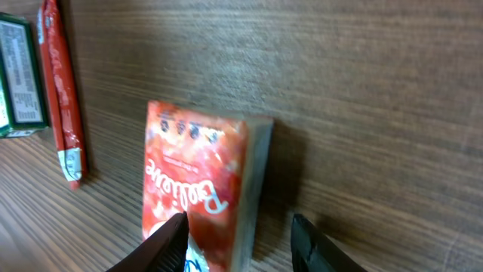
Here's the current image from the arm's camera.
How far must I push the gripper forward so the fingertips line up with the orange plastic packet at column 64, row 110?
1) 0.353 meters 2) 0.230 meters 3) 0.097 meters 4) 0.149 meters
3

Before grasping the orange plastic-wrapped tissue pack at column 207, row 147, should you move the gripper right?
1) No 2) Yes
1

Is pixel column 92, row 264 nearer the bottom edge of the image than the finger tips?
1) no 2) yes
2

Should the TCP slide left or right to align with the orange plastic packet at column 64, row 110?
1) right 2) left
2

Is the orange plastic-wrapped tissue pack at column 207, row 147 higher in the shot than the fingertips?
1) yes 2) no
1

